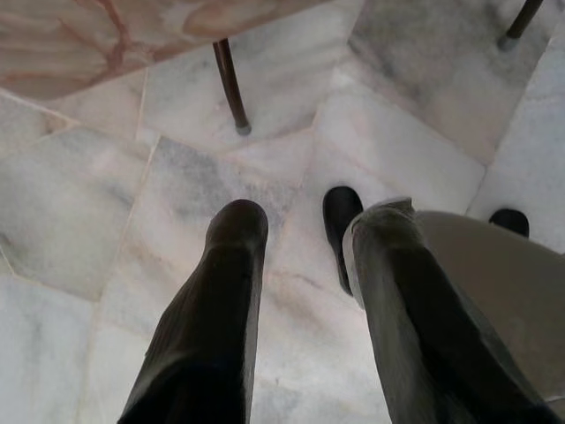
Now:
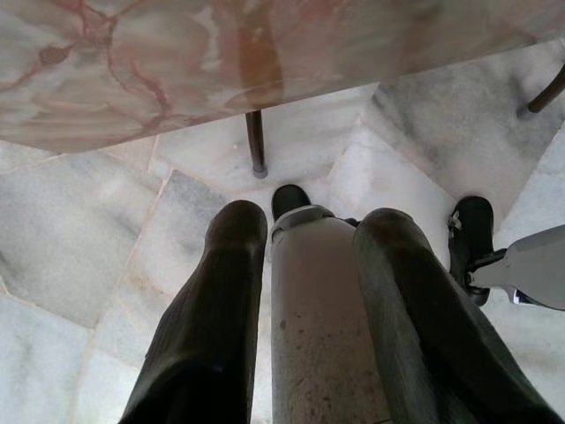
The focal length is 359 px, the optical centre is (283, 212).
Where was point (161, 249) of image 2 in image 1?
[156, 216]
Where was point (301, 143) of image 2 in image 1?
[281, 96]
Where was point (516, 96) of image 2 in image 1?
[494, 24]
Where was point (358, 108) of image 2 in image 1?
[334, 55]
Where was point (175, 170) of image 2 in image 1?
[161, 137]
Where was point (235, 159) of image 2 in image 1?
[218, 120]
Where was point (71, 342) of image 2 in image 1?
[78, 317]
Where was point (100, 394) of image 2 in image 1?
[110, 366]
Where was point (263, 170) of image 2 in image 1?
[245, 125]
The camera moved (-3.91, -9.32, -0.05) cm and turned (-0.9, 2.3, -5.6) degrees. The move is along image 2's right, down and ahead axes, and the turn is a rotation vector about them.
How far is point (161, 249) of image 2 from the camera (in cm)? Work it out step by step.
Match in image 1: (156, 216)
Lens distortion: small
Without the rotation = (156, 216) rotated by (0.9, -2.3, 5.6) degrees = (140, 197)
Parallax in y = 197 - 249 = -52 px
Pixels from centre = 197 - 212 = -15 px
Depth = (focal length * move down - pixels from centre * move ahead) / parallax = (359 * (-9.32) - (-15) * (-0.05)) / (-52) = (-3345.88 - 0.75) / (-52) = -3346.63 / (-52) = 64.4 cm
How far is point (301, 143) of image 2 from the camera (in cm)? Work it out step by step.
Match in image 1: (281, 96)
Lens distortion: small
Without the rotation = (281, 96) rotated by (0.9, -2.3, 5.6) degrees = (278, 89)
Parallax in y = 89 - 143 = -54 px
Pixels from centre = 89 - 212 = -123 px
Depth = (focal length * move down - pixels from centre * move ahead) / parallax = (359 * (-9.32) - (-123) * (-0.05)) / (-54) = (-3345.88 - 6.15) / (-54) = -3352.03 / (-54) = 62.1 cm
